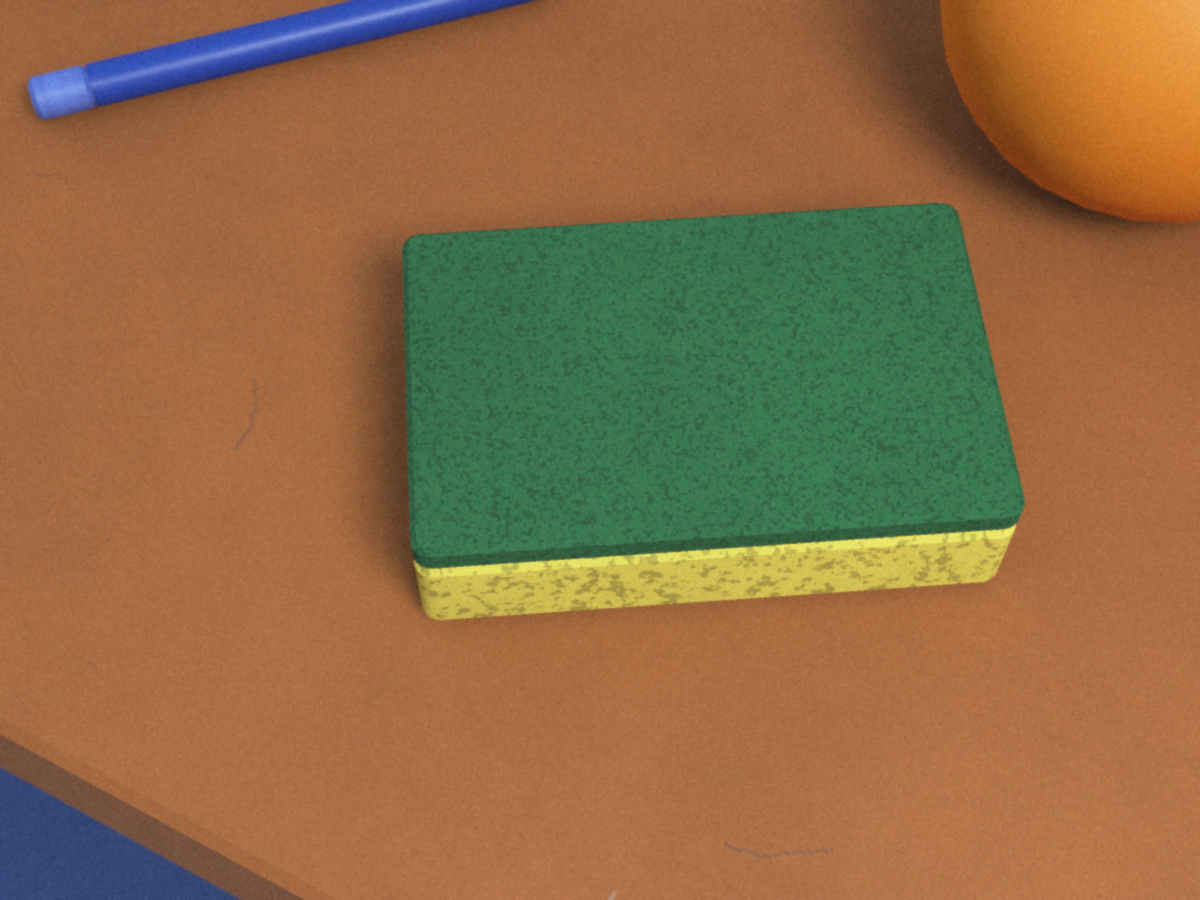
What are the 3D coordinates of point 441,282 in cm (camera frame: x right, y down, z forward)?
(-2.7, -2.8, 30.2)

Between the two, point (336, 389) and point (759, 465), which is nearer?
point (759, 465)

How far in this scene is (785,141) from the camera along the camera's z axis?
352 millimetres

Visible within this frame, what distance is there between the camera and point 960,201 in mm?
344

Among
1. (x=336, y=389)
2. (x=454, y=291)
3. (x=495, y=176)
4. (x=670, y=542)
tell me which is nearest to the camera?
(x=670, y=542)

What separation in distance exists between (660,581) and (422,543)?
0.132 ft

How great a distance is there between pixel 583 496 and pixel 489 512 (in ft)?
0.049

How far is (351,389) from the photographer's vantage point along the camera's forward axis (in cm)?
32.1

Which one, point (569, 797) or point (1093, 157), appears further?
point (1093, 157)

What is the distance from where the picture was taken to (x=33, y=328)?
0.328m

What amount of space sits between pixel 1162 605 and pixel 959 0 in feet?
0.361

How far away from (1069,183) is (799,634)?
9.4 centimetres

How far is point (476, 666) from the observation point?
293 mm

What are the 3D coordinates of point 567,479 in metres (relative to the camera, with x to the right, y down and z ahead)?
(-0.005, 0.005, 0.282)

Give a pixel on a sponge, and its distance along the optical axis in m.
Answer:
[701,411], 0.289 m

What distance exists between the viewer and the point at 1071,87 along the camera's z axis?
296 mm

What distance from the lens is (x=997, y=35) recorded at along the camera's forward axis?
0.303m

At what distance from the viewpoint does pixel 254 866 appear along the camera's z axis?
277 mm
